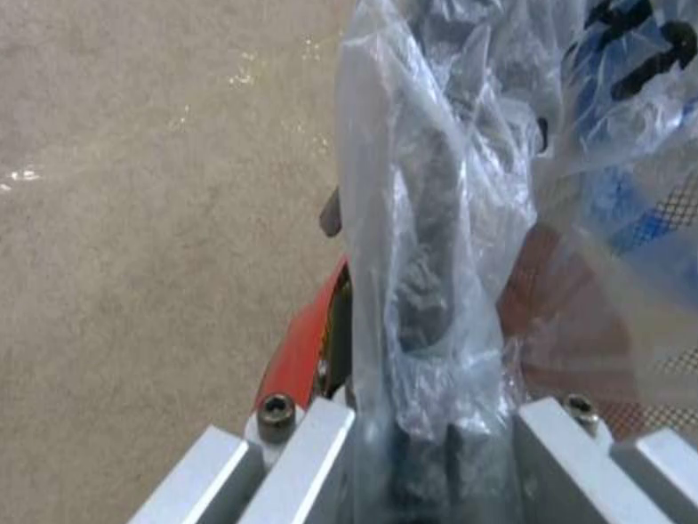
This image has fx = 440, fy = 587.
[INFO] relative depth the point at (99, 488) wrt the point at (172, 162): -6 inches
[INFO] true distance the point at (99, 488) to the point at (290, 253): 10 inches
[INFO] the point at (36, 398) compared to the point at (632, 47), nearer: the point at (632, 47)
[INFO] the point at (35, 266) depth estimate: 16 inches
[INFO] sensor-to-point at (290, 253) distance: 20 inches
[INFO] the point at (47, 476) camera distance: 13 inches
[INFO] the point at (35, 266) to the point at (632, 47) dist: 18 inches
